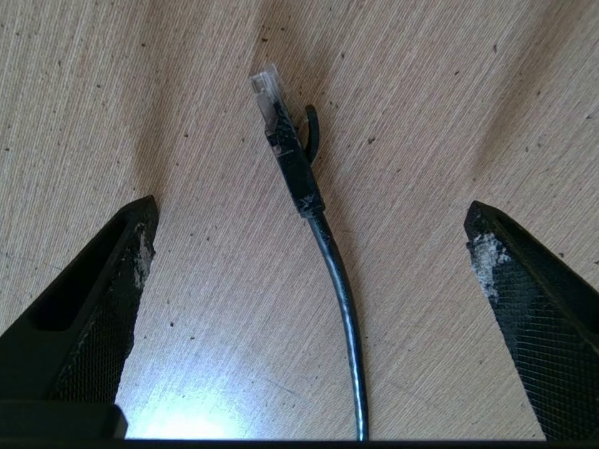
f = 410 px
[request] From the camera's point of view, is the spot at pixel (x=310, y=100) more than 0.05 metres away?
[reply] Yes.
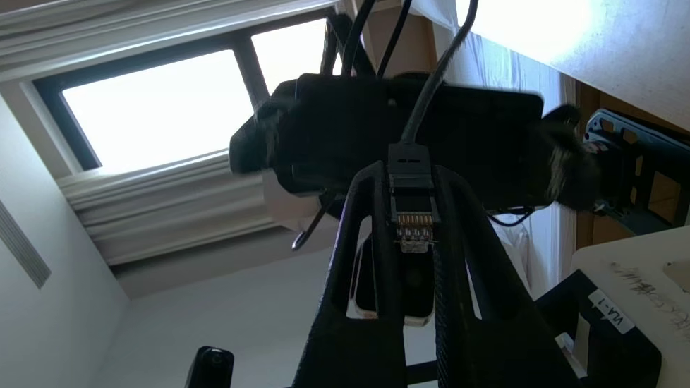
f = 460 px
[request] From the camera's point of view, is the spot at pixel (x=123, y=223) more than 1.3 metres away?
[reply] Yes.
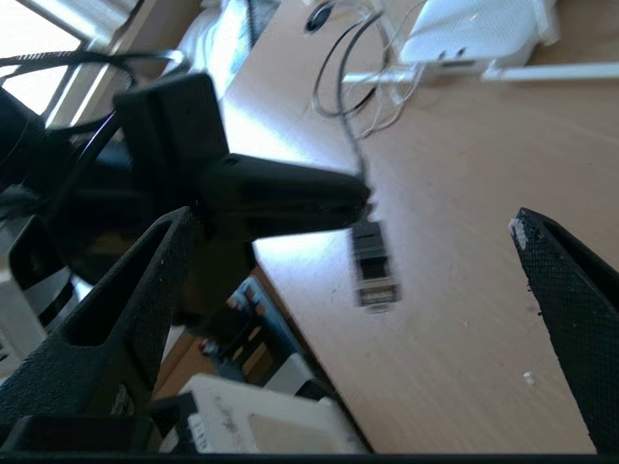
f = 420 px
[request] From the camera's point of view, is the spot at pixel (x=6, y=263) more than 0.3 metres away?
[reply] No.
